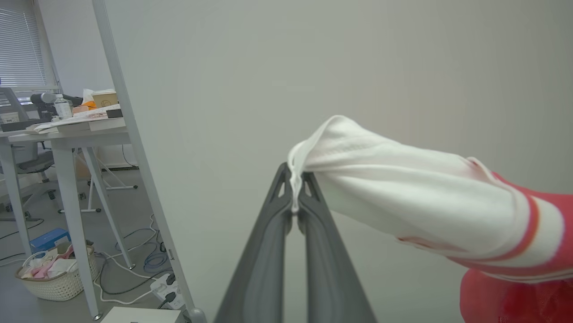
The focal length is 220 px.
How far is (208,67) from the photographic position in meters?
0.378

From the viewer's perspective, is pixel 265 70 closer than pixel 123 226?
Yes

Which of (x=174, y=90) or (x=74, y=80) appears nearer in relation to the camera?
(x=174, y=90)

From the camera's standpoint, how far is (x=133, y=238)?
1.365 metres

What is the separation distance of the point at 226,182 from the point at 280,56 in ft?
0.865

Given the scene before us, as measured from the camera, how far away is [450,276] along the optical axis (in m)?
0.456

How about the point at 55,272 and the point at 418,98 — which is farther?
the point at 55,272

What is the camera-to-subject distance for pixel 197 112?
16.00 inches

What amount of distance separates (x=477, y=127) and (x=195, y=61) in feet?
1.625

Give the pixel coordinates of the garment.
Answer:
[425,207]

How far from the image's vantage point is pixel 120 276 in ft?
3.463

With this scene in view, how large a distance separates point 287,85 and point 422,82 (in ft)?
0.723

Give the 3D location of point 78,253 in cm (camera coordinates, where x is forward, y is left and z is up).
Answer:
(76.5, 76.8, -36.8)

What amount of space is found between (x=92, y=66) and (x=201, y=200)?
8.471 feet

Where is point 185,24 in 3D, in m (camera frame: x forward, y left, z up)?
(0.357, 0.168, 0.215)

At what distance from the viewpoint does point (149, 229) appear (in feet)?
4.738

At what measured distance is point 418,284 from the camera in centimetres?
47.2

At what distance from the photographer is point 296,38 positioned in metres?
0.349
